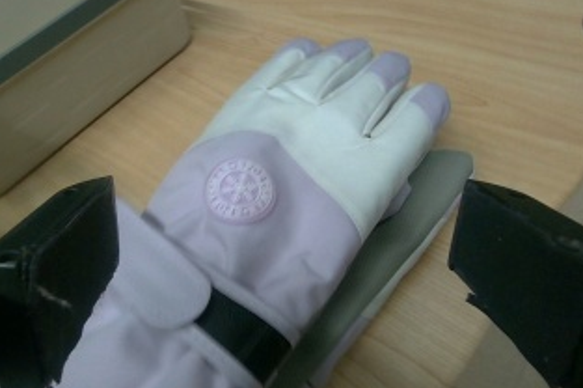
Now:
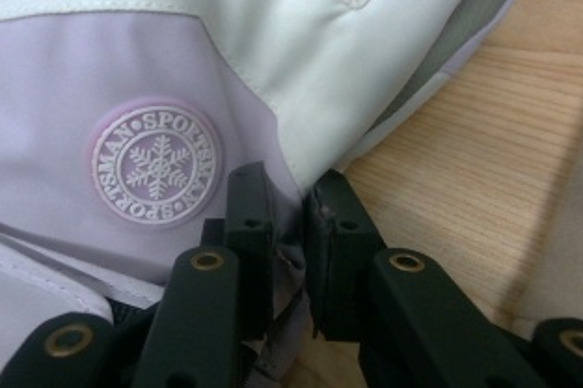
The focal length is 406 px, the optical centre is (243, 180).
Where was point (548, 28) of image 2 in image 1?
hidden
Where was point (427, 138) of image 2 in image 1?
[417, 268]
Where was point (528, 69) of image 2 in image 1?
hidden
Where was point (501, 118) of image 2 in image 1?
hidden
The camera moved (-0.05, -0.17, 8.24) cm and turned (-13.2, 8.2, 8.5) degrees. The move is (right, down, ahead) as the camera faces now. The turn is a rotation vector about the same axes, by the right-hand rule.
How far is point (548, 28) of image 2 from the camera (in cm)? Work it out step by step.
In image 1: hidden, so can't triangulate
Depth by eye ≈ 13.2 cm
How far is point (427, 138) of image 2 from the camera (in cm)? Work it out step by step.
In image 1: (417, 268)
Lens distortion: small
Without the rotation = (417, 268) rotated by (13.2, -8.2, -8.5) degrees = (353, 151)
Disparity in x = 353 - 427 = -74 px
Pixels from centre = 353 - 243 = 110 px
Depth = (focal length · move right - pixels from centre · move ahead) / disparity = (406 · (-0.05) - 110 · 8.24) / (-74) = (-20.3 - 906.4) / (-74) = -926.7 / (-74) = 12.5 cm
